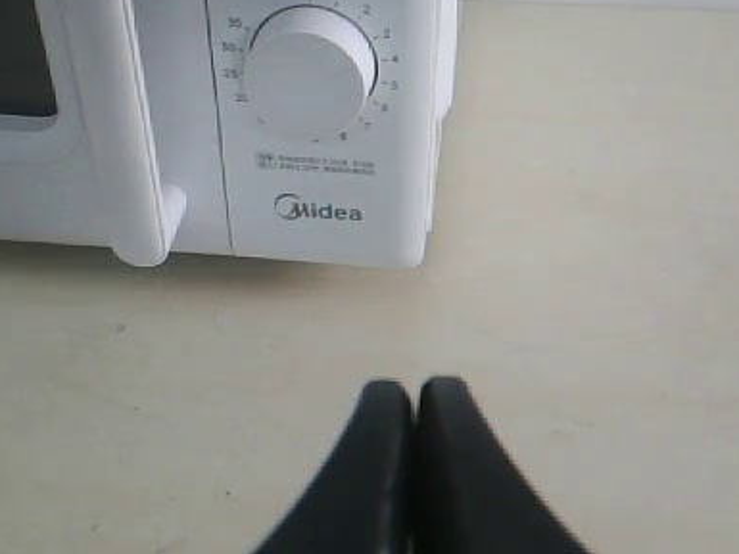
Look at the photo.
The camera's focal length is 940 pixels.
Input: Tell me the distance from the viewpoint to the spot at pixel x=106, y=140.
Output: Somewhere near 33.3cm.
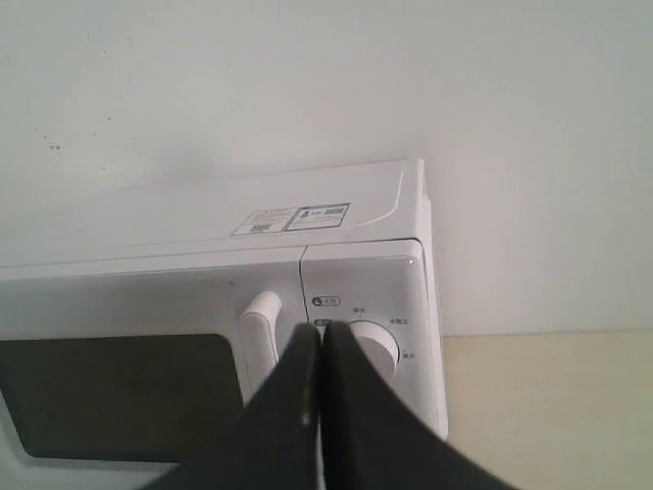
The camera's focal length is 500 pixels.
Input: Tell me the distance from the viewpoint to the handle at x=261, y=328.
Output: Somewhere near 31.7cm.
